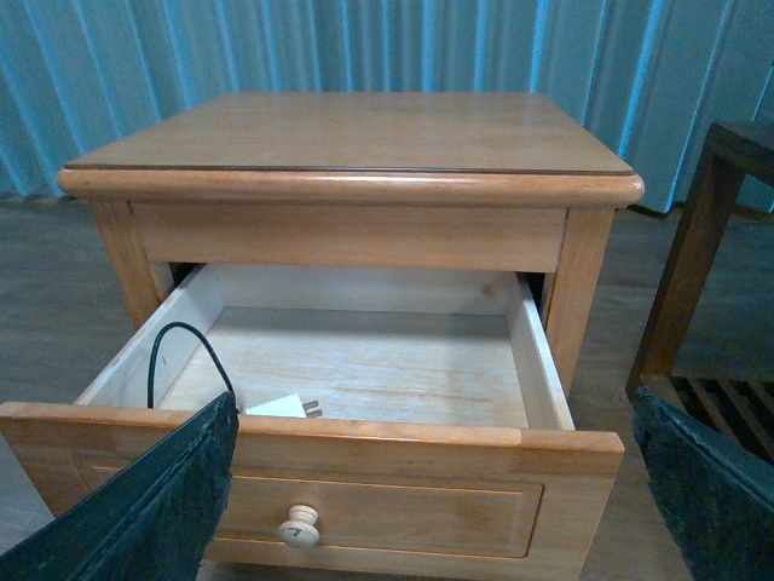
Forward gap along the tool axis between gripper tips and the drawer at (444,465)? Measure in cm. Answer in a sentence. That'd be 11.3cm.
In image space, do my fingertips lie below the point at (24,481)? No.
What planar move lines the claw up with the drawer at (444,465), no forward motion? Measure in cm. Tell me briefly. Approximately 2.4cm right and 15.0cm down.
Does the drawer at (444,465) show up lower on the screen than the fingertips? Yes.
